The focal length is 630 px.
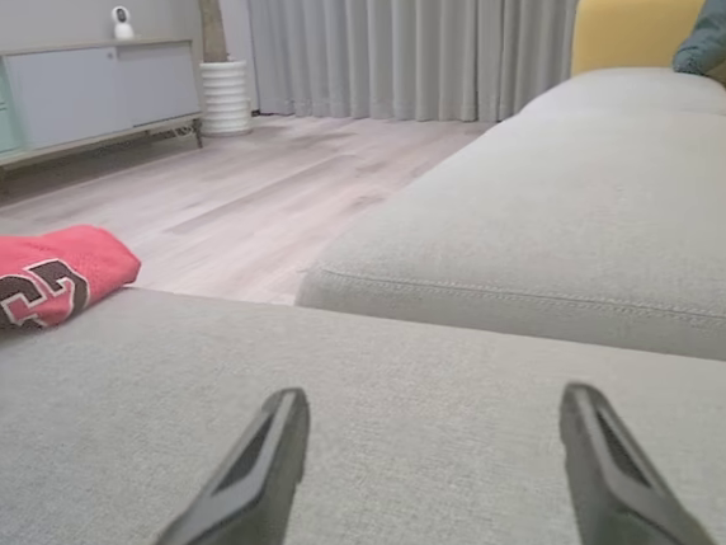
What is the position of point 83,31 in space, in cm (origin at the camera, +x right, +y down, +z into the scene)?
(-125.0, -107.2, 308.5)

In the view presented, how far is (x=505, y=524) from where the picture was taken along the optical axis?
0.722 ft

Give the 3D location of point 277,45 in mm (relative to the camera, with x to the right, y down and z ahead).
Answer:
(-531, -1428, 4260)

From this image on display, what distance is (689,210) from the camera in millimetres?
661

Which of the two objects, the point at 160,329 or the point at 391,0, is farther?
the point at 391,0

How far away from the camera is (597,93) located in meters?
1.77

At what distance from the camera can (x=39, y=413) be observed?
0.33 m

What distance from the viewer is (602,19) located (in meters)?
2.59

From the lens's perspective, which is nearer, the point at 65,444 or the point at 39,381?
the point at 65,444

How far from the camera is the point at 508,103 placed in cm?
375.5

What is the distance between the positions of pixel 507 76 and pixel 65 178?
7.815ft

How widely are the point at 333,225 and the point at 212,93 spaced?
1.85 meters

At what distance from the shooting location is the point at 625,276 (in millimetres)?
543

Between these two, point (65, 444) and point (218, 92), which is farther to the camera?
point (218, 92)

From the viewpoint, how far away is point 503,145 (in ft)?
3.51

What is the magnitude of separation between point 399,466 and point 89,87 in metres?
2.79

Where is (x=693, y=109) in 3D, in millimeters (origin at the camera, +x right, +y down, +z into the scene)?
(768, -379, 1437)

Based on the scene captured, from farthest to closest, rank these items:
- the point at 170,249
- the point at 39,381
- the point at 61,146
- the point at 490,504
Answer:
the point at 61,146, the point at 170,249, the point at 39,381, the point at 490,504

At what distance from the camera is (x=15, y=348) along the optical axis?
1.353ft

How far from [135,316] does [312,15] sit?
3.97 m

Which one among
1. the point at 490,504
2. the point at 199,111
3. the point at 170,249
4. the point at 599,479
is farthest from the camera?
the point at 199,111

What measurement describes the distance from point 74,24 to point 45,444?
3176 mm

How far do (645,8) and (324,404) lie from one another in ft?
8.75
